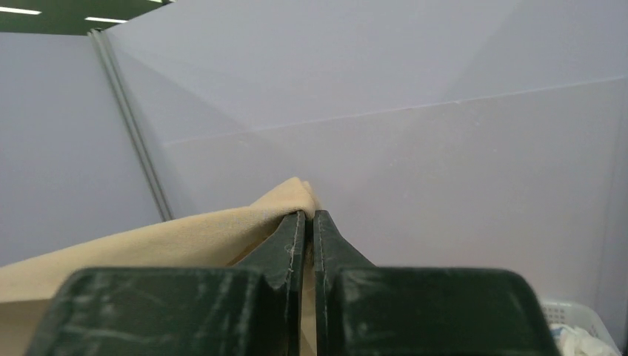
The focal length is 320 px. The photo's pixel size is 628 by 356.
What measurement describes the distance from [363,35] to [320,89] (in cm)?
14.8

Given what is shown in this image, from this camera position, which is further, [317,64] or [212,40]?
[212,40]

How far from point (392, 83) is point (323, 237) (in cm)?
63.5

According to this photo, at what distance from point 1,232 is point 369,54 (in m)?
0.88

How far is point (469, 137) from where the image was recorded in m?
0.66

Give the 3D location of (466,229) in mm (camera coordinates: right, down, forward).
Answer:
(344, 115, 726)

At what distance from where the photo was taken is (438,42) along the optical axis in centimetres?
61.9

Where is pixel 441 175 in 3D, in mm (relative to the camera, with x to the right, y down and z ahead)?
(276, -8, 705)

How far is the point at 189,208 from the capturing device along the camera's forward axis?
102.4 centimetres

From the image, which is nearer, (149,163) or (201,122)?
(201,122)

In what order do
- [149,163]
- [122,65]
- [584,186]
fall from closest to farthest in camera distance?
[584,186] < [122,65] < [149,163]

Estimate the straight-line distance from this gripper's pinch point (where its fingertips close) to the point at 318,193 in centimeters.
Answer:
68.4

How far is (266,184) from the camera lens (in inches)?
34.76

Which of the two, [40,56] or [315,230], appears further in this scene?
[40,56]

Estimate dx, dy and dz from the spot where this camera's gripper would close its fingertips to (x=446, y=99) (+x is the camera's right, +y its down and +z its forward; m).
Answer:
(0.269, -0.178, 0.499)

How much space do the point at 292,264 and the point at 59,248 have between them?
94.8cm

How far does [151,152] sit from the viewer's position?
1.00 metres

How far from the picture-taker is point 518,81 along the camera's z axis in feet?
1.95

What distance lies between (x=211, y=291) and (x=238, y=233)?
0.356 feet

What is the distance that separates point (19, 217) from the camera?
2.346ft

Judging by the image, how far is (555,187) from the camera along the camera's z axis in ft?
2.08

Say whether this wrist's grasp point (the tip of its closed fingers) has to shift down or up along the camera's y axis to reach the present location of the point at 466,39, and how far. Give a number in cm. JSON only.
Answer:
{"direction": "up", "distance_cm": 28.0}

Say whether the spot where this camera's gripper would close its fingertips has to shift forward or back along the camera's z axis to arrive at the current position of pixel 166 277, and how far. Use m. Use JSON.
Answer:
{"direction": "back", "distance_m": 0.116}

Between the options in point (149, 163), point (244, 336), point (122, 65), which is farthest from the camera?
point (149, 163)

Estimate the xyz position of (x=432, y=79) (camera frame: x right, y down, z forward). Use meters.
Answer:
(0.235, -0.201, 0.646)

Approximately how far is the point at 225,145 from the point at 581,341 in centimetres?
90.8

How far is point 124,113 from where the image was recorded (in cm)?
96.1
